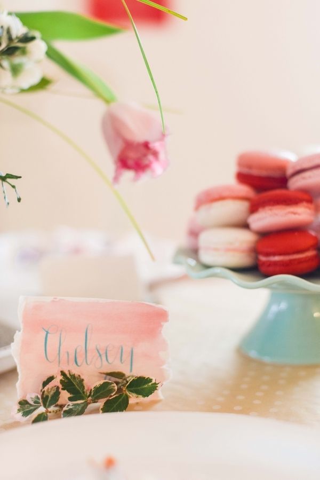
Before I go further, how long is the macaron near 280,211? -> 4.6 centimetres
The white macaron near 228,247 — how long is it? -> 4.1 centimetres
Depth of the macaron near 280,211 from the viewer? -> 53.7 centimetres
